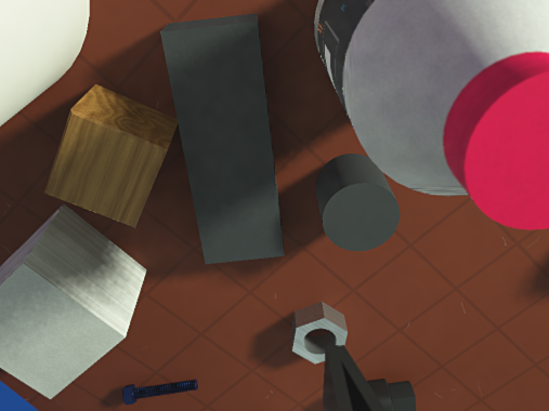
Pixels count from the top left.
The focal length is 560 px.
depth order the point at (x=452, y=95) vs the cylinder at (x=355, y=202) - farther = cylinder at (x=355, y=202)
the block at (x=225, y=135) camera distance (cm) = 22.0
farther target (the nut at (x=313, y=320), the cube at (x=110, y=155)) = nut
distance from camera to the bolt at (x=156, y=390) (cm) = 29.7
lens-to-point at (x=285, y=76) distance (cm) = 23.0
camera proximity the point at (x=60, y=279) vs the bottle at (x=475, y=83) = bottle at (x=475, y=83)
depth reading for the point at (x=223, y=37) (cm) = 20.3
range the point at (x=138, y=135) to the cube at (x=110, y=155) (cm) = 1.2
